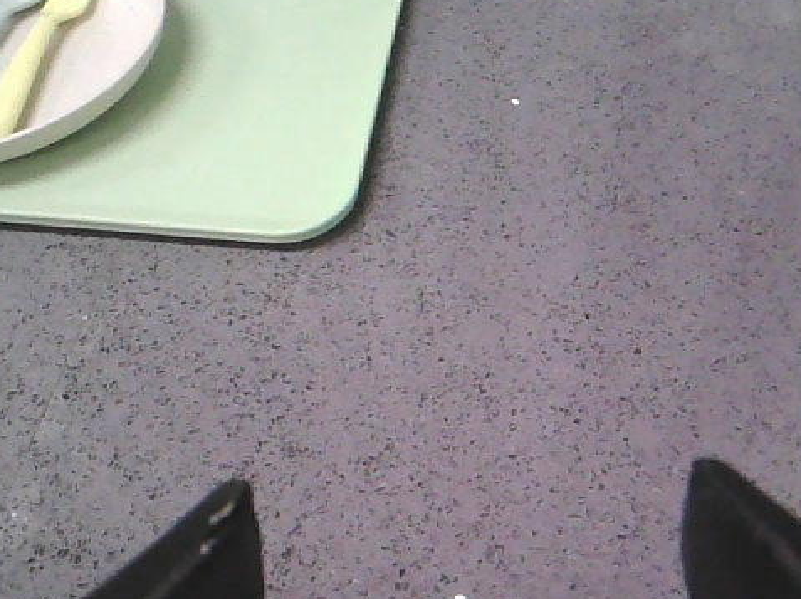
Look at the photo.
Estimate the gripper-frame move that brings the fingertips to the plate at (104, 49). left by 20.4 centimetres; up by 4.2 centimetres; forward by 38.2 centimetres
How far sideways, vertically and forward or back is the green tray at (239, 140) from the tool tip? left by 11.9 centimetres; up by 0.2 centimetres; forward by 32.4 centimetres
